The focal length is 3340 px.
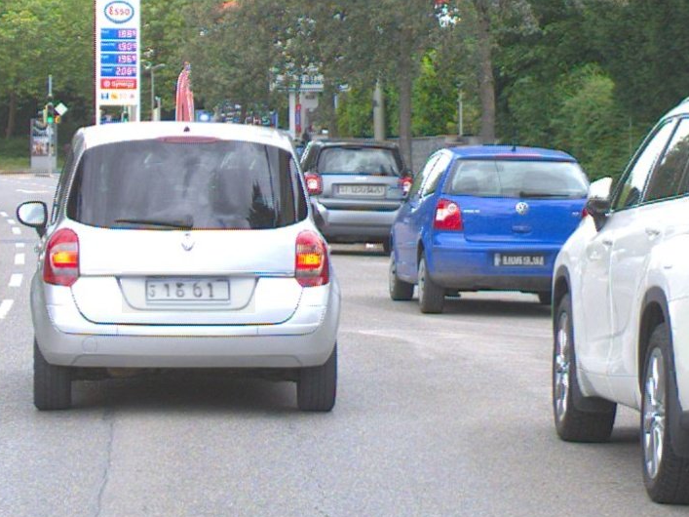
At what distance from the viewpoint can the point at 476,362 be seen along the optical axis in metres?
23.5

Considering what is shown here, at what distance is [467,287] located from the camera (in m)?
28.7

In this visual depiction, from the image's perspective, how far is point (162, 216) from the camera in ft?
55.8

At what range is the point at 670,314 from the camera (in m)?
14.3

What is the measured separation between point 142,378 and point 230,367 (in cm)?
46

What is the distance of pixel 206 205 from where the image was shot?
56.1ft

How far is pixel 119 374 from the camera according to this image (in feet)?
56.0

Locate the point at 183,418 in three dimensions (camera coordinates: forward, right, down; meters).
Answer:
(18.03, -0.87, 0.86)

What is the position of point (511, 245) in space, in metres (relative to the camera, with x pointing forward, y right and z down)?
(28.67, 1.42, -0.12)

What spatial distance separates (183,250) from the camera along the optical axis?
56.1 feet

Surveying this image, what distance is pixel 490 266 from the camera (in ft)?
93.8

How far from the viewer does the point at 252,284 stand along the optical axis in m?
17.1

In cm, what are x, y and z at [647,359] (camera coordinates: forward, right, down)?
(1500, 136, 45)
